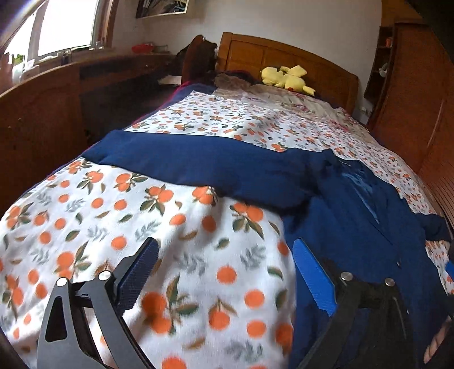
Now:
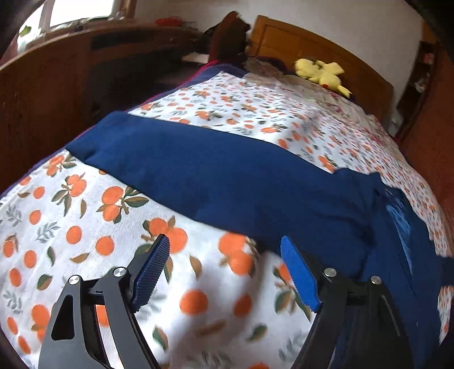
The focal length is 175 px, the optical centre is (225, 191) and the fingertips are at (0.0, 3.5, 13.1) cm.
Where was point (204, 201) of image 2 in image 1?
[183, 173]
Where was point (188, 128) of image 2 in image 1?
[170, 136]
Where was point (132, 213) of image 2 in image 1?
[137, 185]
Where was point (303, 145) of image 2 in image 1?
[257, 137]
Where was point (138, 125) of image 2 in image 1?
[134, 137]
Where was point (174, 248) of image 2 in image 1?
[165, 199]
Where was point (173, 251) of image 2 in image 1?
[164, 201]
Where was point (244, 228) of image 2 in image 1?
[208, 183]
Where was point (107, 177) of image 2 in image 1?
[118, 169]
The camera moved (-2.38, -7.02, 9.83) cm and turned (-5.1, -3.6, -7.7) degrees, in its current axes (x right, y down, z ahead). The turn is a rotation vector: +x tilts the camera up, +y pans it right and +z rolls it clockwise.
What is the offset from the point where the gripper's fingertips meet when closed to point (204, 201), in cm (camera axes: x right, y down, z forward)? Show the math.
In image 1: (183, 173)
Lens distortion: small
Corrected for the turn = (183, 173) rotated by (5.1, 3.6, 7.7) degrees = (198, 153)
Parallax in y = 153 − 201 = -48 px
Pixels from centre = 153 − 191 = -38 px
Depth = (focal length × move down − pixels from centre × move ahead) ÷ parallax = (175 × (-7.02) − (-38) × 9.83) ÷ (-48) = (-1228.5 − (-373.54)) ÷ (-48) = -854.96 ÷ (-48) = 17.8 cm
Right of the camera = (x − centre x) × depth ÷ focal length = (204 − 225) × 17.8 ÷ 175 = -2.1 cm
Down from the camera = (y − centre y) × depth ÷ focal length = (201 − 191) × 17.8 ÷ 175 = 1.0 cm
Offset = (right, down, depth) − fingertips = (-2.1, 1.0, 17.8) − (0.0, 3.5, 13.1) = (-2.1, -2.5, 4.7) cm
Between the fingers? no
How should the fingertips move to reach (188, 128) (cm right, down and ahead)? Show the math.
In image 1: (170, 136)
Lens distortion: too large to triangulate
Depth ≈ 25.6 cm
Right of the camera ≈ -5.7 cm
Down from the camera ≈ -9.8 cm
Offset = (right, down, depth) − fingertips = (-5.7, -9.8, 25.6) − (0.0, 3.5, 13.1) = (-5.7, -13.3, 12.5) cm
Between the fingers? no
